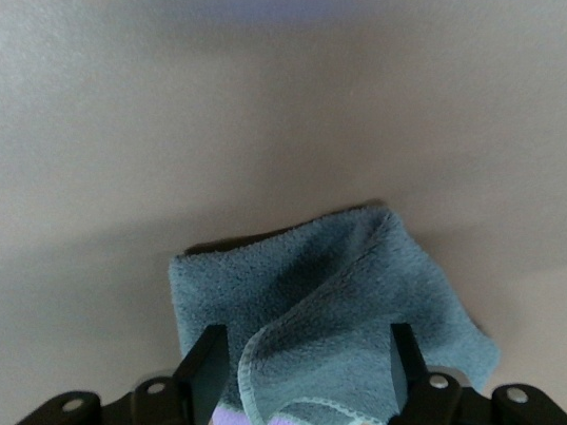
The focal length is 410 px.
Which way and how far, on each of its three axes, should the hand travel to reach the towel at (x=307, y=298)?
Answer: 0.1 cm to the left, 1.7 cm up, 0.2 cm back
